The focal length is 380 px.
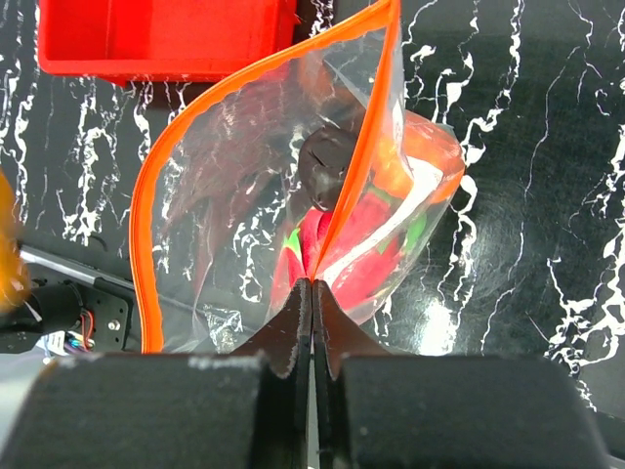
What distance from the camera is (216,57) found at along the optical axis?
0.43 m

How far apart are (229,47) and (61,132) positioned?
0.914ft

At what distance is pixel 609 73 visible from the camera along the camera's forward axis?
31.5cm

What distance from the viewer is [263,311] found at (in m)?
0.43

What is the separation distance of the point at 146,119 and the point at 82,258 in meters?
0.21

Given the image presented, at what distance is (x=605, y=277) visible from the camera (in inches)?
12.69

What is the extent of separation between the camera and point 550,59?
32.8 centimetres

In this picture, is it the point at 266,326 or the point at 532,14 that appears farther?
the point at 532,14

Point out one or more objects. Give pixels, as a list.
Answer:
- orange-red zipper strip (146,215)

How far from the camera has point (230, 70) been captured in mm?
345

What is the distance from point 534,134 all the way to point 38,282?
2.050 feet

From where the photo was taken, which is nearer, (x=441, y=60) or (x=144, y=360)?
(x=144, y=360)

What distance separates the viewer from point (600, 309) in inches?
12.79

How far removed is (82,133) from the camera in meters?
0.51

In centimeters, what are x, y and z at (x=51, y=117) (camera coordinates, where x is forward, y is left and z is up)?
(52.5, 36.8, 16.8)

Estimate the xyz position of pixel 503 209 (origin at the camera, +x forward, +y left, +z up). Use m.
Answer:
(0.346, -0.170, 0.026)

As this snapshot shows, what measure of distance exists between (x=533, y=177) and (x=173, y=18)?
432mm

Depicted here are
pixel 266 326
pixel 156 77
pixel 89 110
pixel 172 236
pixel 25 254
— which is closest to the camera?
pixel 266 326
